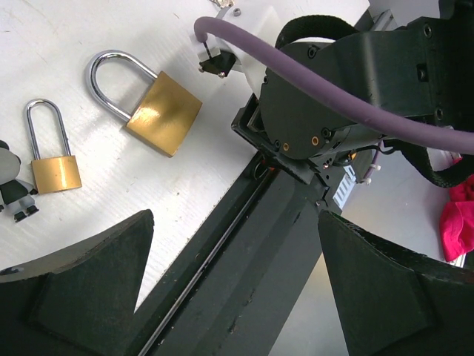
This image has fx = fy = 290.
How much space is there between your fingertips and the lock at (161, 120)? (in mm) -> 152
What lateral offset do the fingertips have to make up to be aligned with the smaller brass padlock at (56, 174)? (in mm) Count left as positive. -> +135
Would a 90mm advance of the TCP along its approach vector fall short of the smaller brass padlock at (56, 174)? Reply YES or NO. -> NO
